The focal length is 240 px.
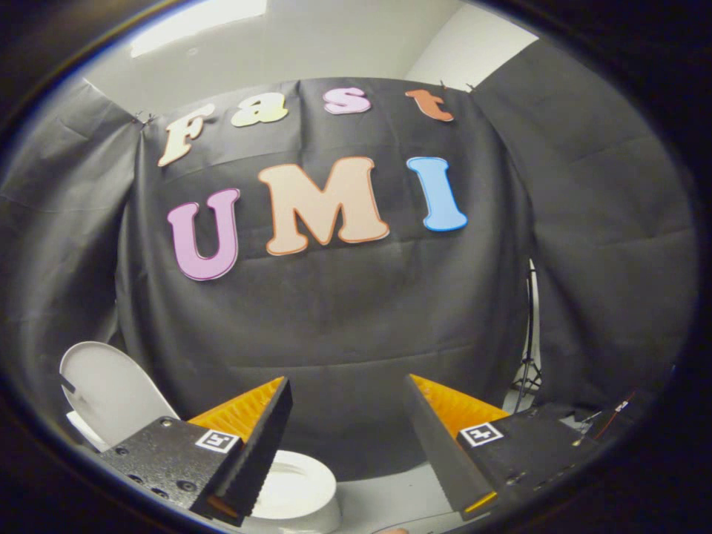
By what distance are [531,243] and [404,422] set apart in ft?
3.014

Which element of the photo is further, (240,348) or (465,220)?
(465,220)

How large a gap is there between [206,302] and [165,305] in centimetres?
18.9

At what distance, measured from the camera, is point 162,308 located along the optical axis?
0.605m

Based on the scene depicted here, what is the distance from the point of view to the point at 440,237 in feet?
2.408

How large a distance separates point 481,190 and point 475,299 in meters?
0.474

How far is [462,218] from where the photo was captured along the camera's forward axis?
0.754m

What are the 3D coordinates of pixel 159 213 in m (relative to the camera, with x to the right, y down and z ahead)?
(-0.720, -0.234, 0.632)

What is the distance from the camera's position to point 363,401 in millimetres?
623

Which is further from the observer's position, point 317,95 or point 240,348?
point 317,95

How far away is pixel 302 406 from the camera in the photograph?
0.602 meters

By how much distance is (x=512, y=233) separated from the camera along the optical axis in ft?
2.546

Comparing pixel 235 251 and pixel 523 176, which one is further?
pixel 523 176

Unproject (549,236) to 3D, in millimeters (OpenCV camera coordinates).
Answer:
(759, -143, 691)

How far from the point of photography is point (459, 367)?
0.675 metres

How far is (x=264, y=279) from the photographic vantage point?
655 mm

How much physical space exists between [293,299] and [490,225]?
72.2cm

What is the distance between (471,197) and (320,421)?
1.032 meters

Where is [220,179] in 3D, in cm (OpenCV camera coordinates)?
(-45.5, -34.5, 66.2)

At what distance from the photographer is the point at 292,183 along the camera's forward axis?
0.690 m

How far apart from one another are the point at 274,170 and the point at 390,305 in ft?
2.004
